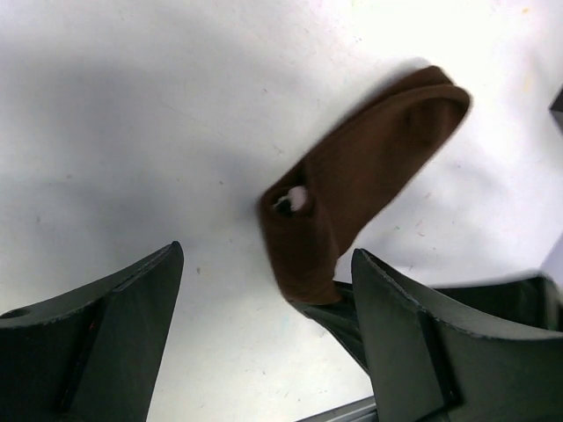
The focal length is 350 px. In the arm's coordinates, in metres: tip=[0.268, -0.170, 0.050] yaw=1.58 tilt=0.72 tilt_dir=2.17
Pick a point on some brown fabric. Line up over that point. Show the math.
Brown fabric: at (353, 173)
Spot straight below the gripper: (221, 214)
Offset right in the picture ≈ 0.087 m
Offset up in the picture ≈ 0.005 m
Picture right, in the arm's axes = (cos(yaw), sin(yaw)) = (cos(1.58), sin(1.58)) = (-0.009, 1.000)
Picture up, in the arm's axes = (-sin(yaw), cos(yaw)) = (-1.000, -0.009)
Move = offset right × picture right + offset up × picture up = 0.087 × (-0.009, 1.000) + 0.005 × (-1.000, -0.009) = (-0.006, 0.087) m
New position = tip + move = (0.268, -0.170) + (-0.006, 0.087) = (0.262, -0.083) m
Distance to move = √((-0.006)² + 0.087²) = 0.087 m
Lined up before the move (within 0.02 m)? 0.087 ≥ 0.02, so no
